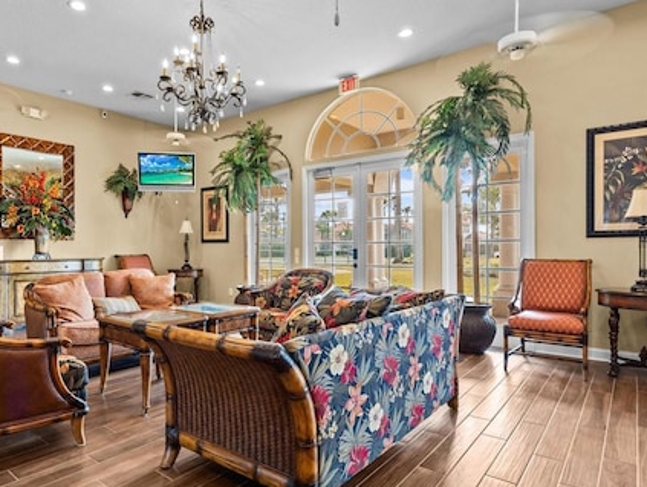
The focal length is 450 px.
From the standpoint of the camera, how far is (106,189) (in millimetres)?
7004

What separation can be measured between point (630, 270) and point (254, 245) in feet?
16.1

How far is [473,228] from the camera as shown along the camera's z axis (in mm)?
5109

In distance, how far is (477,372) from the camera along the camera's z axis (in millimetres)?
4226

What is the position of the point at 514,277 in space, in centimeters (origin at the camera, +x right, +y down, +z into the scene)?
(209, 41, 530)

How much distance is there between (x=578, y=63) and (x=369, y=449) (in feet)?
14.9

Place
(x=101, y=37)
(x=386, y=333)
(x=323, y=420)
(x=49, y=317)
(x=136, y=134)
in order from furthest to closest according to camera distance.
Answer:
1. (x=136, y=134)
2. (x=101, y=37)
3. (x=49, y=317)
4. (x=386, y=333)
5. (x=323, y=420)

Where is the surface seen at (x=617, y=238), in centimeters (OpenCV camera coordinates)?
(277, -3, 471)

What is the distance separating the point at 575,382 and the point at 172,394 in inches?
135

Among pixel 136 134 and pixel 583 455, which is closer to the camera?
pixel 583 455

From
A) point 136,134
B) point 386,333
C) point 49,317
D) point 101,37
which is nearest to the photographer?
point 386,333

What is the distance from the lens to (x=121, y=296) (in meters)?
4.70

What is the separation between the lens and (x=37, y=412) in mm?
2250

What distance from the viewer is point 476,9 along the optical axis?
15.1 feet

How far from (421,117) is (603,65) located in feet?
5.54

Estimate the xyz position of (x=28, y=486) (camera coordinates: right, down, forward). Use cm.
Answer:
(-144, 119, 194)

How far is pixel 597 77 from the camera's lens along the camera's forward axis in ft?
15.9

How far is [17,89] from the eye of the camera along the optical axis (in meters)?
5.90

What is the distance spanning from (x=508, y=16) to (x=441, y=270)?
269 cm

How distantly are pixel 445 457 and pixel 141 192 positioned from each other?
21.7ft

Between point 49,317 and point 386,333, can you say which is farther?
point 49,317

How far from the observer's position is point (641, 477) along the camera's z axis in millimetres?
2361

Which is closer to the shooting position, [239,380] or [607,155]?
[239,380]
